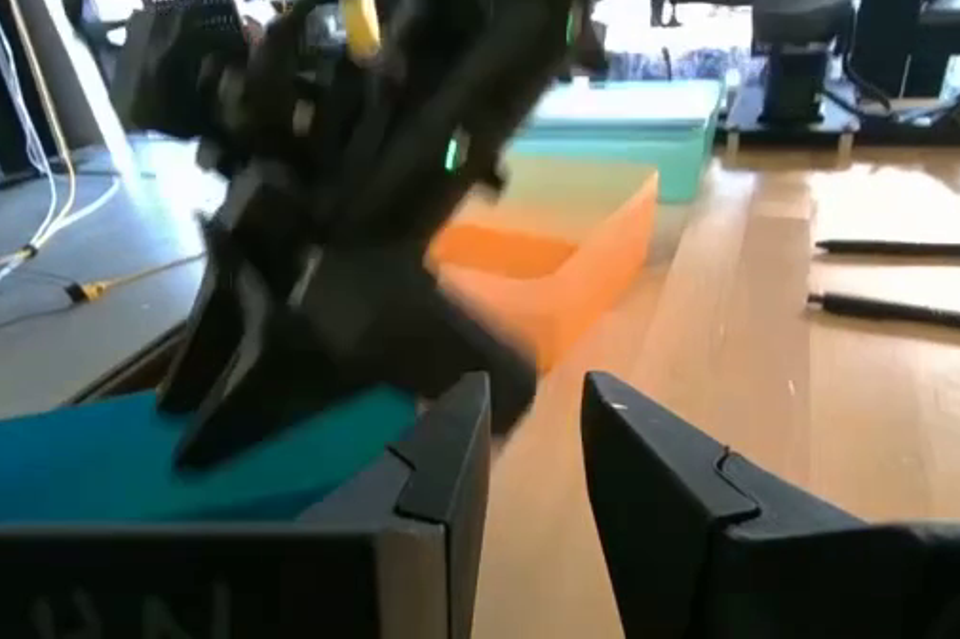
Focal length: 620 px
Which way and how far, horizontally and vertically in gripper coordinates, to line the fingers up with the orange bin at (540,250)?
1.5 inches right and 3.1 inches down.

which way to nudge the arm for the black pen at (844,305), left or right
Right.

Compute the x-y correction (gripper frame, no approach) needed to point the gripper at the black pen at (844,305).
8.6 inches right and 3.1 inches down.

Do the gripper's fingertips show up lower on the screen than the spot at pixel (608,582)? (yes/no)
No.

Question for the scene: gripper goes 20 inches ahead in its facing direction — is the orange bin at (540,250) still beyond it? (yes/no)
No.

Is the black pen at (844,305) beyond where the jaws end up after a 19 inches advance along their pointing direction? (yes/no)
No.

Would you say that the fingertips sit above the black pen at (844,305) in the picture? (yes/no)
No.

